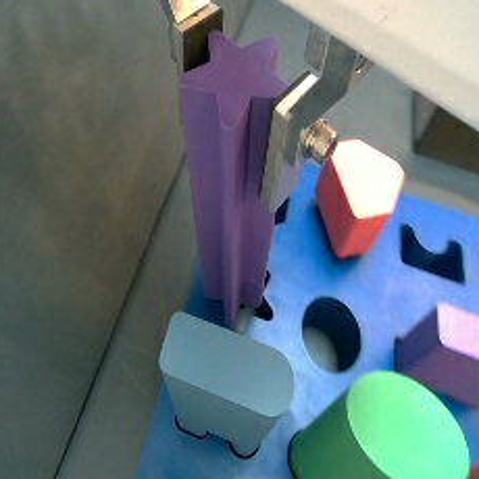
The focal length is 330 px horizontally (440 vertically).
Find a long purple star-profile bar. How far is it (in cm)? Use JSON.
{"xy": [228, 103], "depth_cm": 11.6}
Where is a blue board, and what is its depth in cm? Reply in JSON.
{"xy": [386, 296], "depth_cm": 25.0}
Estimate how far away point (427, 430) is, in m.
0.118
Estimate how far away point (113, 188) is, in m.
0.295
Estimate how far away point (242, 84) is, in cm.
12.1
